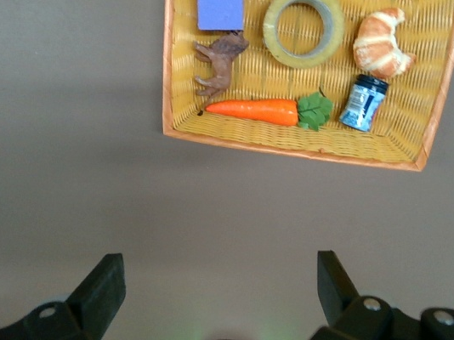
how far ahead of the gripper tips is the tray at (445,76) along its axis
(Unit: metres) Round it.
About 0.30 metres.
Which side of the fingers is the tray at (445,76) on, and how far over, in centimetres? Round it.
Right 29 centimetres.
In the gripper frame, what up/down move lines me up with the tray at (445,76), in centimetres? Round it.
Up 11 centimetres.
